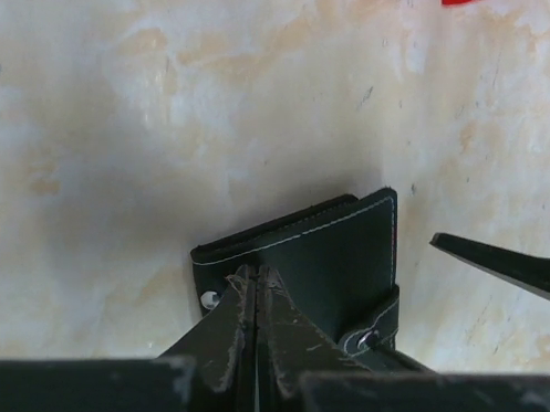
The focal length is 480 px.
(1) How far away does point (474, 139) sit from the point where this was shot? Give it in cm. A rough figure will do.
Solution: Approximately 23 cm
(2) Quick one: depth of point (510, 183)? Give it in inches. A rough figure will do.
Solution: Approximately 10 in
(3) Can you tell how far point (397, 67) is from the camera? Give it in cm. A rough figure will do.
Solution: Approximately 19 cm
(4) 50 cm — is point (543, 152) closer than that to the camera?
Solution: Yes
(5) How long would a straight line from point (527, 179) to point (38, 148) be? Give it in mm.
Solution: Approximately 253 mm
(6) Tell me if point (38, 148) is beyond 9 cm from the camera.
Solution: Yes
